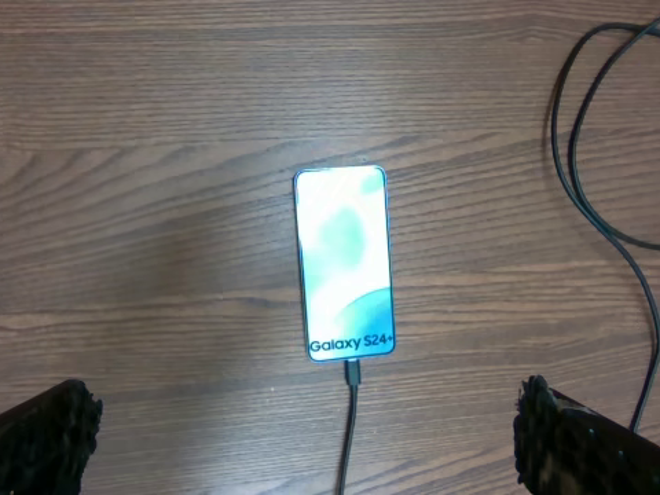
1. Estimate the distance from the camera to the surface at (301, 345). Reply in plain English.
Approximately 375 mm.
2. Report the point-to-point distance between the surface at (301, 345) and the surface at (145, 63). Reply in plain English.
approx 259 mm
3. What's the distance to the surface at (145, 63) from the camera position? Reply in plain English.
The depth is 343 mm.
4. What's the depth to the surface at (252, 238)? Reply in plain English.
The surface at (252, 238) sits about 364 mm away.
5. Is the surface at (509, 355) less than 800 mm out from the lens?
yes
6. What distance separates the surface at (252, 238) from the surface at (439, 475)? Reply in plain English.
They're about 270 mm apart.
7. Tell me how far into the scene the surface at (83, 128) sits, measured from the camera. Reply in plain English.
I'd estimate 336 mm.
